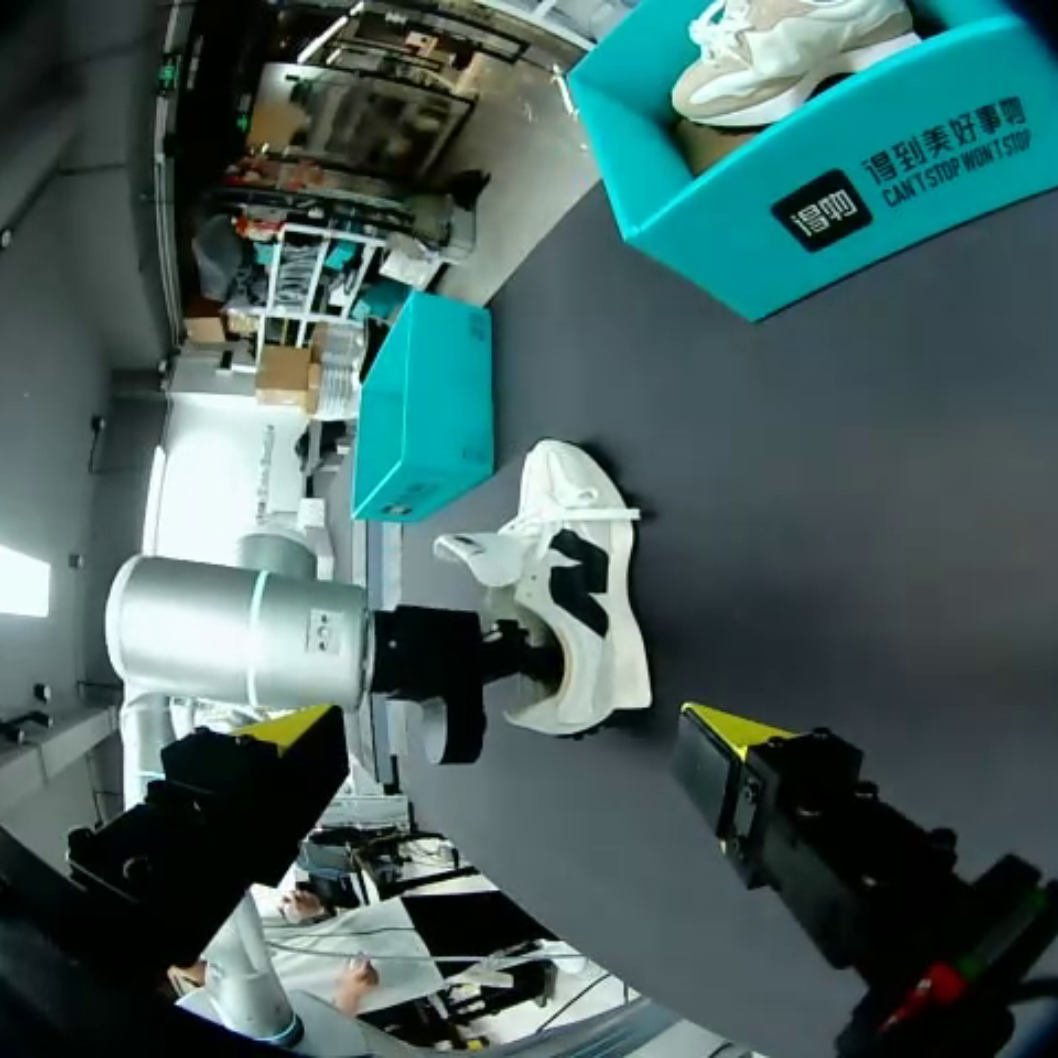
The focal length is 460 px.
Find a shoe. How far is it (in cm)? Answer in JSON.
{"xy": [554, 571], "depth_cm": 39.2}
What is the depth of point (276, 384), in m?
2.528
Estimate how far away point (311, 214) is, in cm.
236.0
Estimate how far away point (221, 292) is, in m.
2.772
